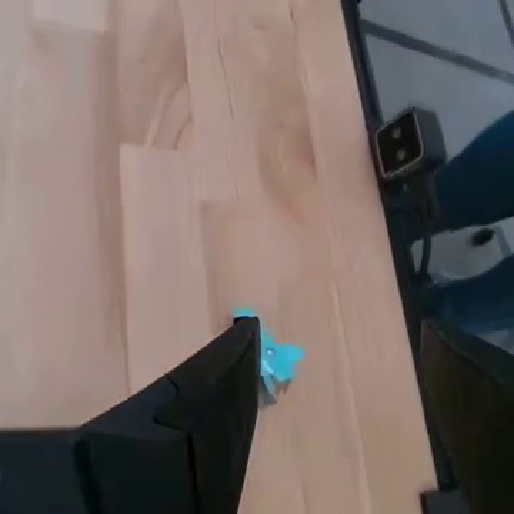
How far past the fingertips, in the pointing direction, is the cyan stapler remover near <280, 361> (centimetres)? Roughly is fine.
12 centimetres ahead.
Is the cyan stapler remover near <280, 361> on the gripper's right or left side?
Pretty sure it's left.
